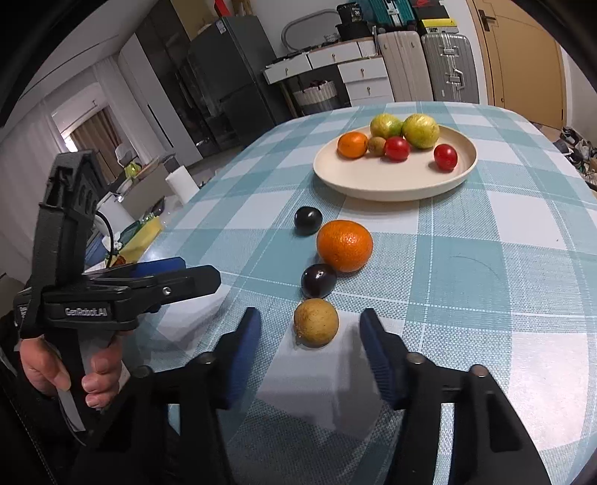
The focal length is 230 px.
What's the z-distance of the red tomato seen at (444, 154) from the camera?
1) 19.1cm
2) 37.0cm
1
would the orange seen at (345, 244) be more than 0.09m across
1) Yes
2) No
2
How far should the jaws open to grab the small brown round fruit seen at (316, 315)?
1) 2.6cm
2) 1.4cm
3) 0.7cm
1
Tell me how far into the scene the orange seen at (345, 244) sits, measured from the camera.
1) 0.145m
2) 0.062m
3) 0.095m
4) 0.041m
1
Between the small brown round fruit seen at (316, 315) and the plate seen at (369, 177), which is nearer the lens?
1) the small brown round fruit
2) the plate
1
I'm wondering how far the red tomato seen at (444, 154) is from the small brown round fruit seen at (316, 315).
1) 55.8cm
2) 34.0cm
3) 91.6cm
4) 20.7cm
4
